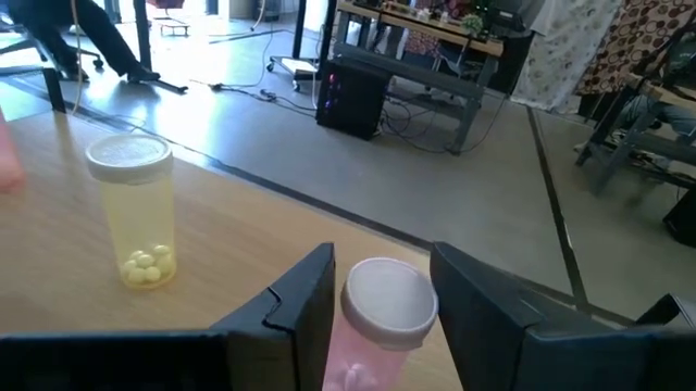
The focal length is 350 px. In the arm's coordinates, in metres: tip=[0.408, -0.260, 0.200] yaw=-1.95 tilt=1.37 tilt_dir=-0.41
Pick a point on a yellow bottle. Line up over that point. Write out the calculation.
Yellow bottle: pixel (133, 210)
Where the gripper would land: (355, 363)
Error right in the image ≈ -0.091 m
Error up in the image ≈ 0.023 m
Image right, in the arm's axes = (cos(yaw), sin(yaw)) = (cos(-1.95), sin(-1.95)) = (-0.370, -0.929)
Image up, in the arm's axes = (-sin(yaw), cos(yaw)) = (0.929, -0.370)
Move = error right · image right + error up · image up = -0.091 · (-0.370, -0.929) + 0.023 · (0.929, -0.370) = (0.055, 0.076) m
Target = tip + move = (0.408, -0.260) + (0.055, 0.076) = (0.463, -0.184) m
Length of the move = √(0.055² + 0.076²) = 0.094 m
Lined up before moving (within 0.02 m)? 0.094 ≥ 0.02, so no
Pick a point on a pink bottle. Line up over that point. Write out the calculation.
Pink bottle: pixel (374, 319)
Where the gripper would land: (355, 363)
Error right in the image ≈ -0.005 m, after correcting for the viewing angle (in raw pixels, the point is right of the landing spot)
Error up in the image ≈ -0.025 m, after correcting for the viewing angle (in raw pixels, the point is above the landing spot)
Image right, in the arm's axes = (cos(yaw), sin(yaw)) = (cos(-1.95), sin(-1.95)) = (-0.370, -0.929)
Image up, in the arm's axes = (-sin(yaw), cos(yaw)) = (0.929, -0.370)
Move = error right · image right + error up · image up = -0.005 · (-0.370, -0.929) + (-0.025) · (0.929, -0.370) = (-0.021, 0.014) m
Target = tip + move = (0.408, -0.260) + (-0.021, 0.014) = (0.387, -0.246) m
Length of the move = √((-0.021)² + 0.014²) = 0.025 m
Lined up before moving (within 0.02 m)? 0.025 ≥ 0.02, so no
